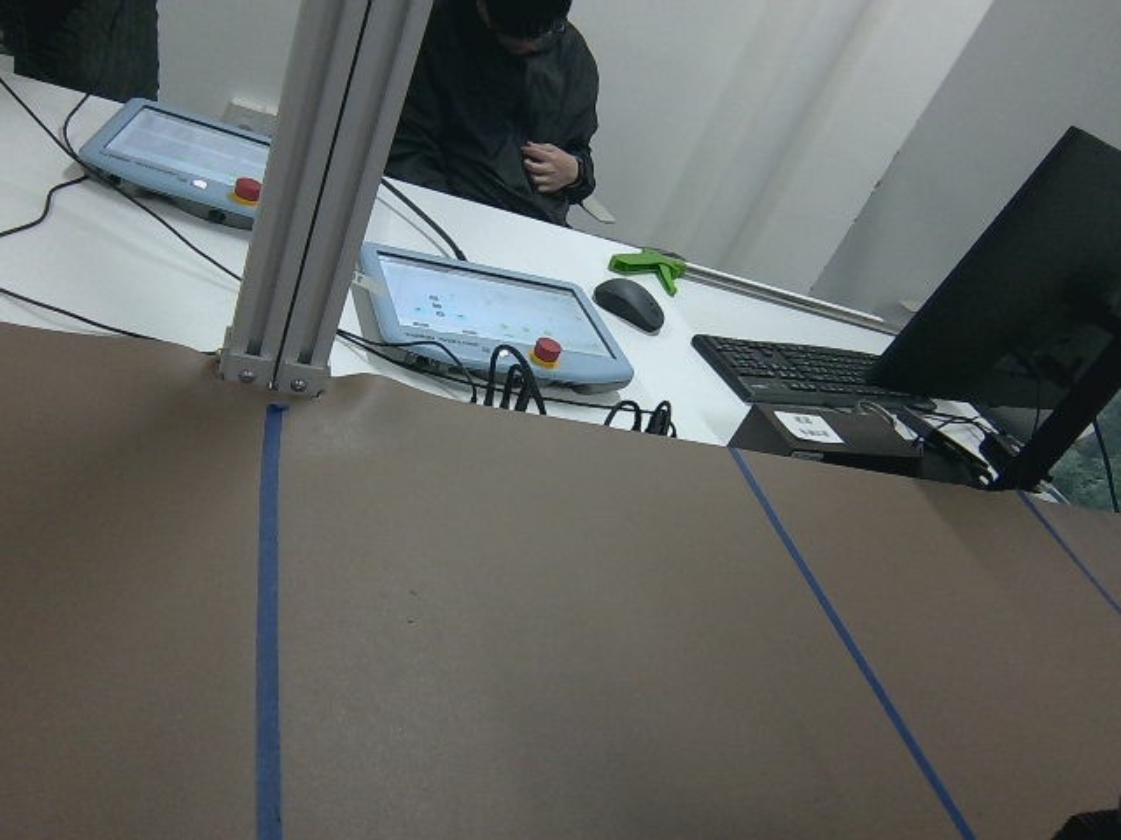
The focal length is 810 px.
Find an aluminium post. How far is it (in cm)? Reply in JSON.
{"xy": [324, 193], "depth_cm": 47.2}
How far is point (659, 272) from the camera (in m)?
1.319
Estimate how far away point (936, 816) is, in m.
0.481
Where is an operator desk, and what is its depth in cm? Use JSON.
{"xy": [105, 263], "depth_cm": 77.3}
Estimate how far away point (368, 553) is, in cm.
47.0
